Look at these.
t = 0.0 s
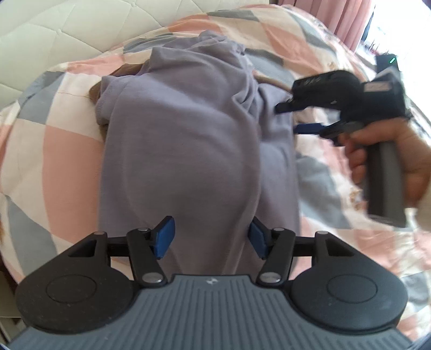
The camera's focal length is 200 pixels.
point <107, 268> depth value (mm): 60
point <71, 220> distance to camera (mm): 181
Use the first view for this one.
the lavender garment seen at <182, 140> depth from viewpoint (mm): 170
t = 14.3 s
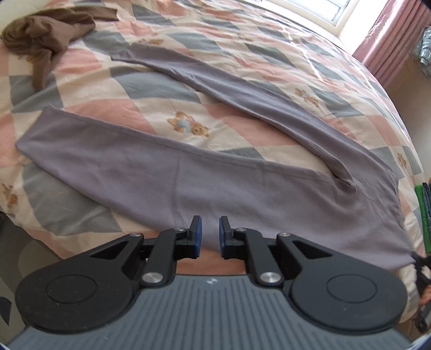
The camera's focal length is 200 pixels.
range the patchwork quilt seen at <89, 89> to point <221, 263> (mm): 385
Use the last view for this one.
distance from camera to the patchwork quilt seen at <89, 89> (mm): 318
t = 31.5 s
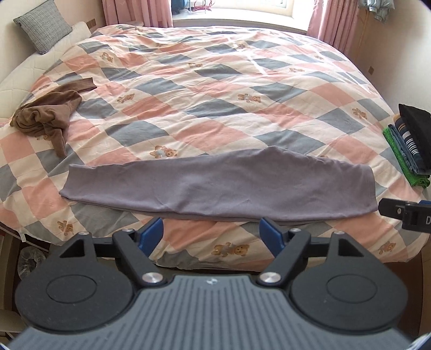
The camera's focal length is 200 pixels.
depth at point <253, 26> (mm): 1647
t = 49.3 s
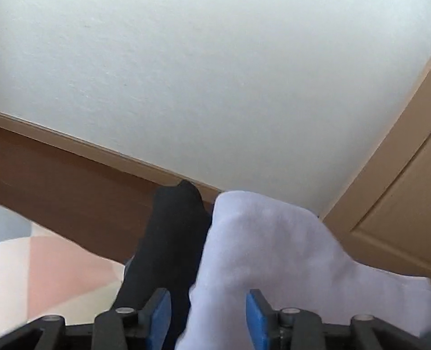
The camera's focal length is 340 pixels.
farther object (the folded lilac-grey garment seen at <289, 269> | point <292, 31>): point <292, 31>
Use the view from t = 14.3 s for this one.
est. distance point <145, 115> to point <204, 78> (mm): 172
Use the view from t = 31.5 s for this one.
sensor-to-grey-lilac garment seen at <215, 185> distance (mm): 472
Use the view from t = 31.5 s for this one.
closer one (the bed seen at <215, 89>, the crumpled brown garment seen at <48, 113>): crumpled brown garment
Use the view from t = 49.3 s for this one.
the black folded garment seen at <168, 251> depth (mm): 235
